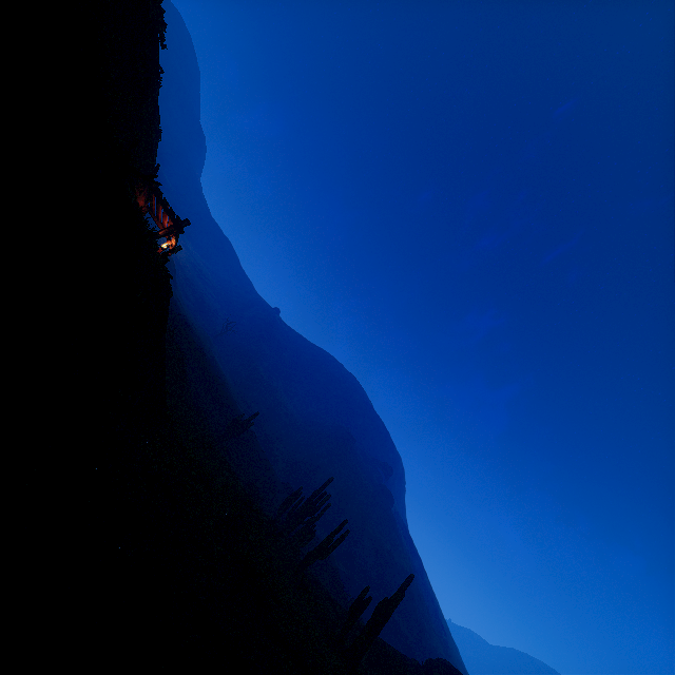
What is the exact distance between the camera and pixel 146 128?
12758 millimetres

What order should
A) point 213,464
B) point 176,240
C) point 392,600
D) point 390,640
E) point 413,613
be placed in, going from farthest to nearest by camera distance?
point 413,613 → point 390,640 → point 213,464 → point 176,240 → point 392,600

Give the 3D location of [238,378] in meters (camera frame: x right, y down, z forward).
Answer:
(-19.30, 7.95, 66.06)

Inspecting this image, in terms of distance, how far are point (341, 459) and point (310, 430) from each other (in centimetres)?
914

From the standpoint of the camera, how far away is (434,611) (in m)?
65.2

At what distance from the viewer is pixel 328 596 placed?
21016 mm

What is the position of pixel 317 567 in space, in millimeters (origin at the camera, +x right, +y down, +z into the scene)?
(-1879, 22191, 32500)

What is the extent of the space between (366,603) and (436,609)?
71303mm

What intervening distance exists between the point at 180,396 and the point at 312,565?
66.2ft

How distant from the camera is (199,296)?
3115 inches

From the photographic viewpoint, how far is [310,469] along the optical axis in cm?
5947

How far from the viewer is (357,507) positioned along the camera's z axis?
59.6 metres

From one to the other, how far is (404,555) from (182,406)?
2233 inches

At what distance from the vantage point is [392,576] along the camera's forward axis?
2013 inches

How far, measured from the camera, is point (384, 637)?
42531 mm

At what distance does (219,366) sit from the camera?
5897cm

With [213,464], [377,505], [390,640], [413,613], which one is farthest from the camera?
[377,505]

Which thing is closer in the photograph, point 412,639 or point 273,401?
point 412,639

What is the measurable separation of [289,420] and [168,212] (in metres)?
60.1

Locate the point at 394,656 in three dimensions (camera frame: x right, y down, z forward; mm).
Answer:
(3169, 17592, 18609)

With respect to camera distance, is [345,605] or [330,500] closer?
[345,605]

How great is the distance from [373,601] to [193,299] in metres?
64.8

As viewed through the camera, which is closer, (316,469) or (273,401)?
(316,469)
